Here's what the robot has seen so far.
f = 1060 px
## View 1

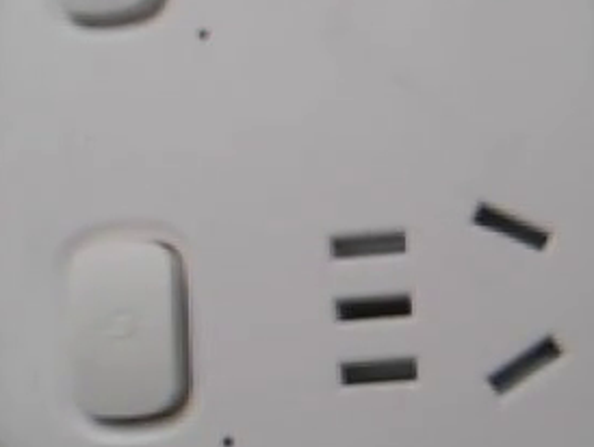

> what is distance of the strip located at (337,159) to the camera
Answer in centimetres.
The distance between the lens and the strip located at (337,159) is 10.4 cm.
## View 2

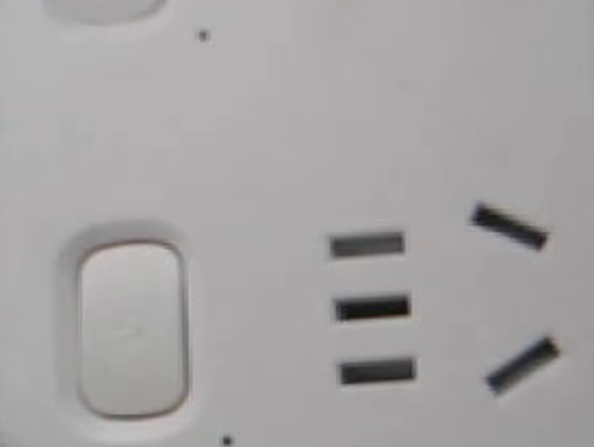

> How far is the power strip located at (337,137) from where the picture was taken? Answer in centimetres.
In this image, the depth of the power strip located at (337,137) is roughly 10.4 cm.
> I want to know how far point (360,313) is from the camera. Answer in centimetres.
Point (360,313) sits 10.3 cm from the camera.
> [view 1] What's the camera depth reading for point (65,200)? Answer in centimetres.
Point (65,200) is at a depth of 10.8 cm.
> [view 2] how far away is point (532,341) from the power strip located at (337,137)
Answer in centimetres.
A string stretched from the power strip located at (337,137) to point (532,341) would measure 2.7 cm.
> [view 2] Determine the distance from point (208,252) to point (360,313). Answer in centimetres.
The estimated distance from point (360,313) to point (208,252) is 1.6 cm.
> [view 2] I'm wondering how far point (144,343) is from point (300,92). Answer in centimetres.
The 3D distance between point (300,92) and point (144,343) comes to 2.9 cm.
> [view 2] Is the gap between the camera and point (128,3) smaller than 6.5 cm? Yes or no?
no
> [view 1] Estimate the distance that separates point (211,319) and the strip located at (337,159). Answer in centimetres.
The estimated distance from the strip located at (337,159) to point (211,319) is 2.0 cm.
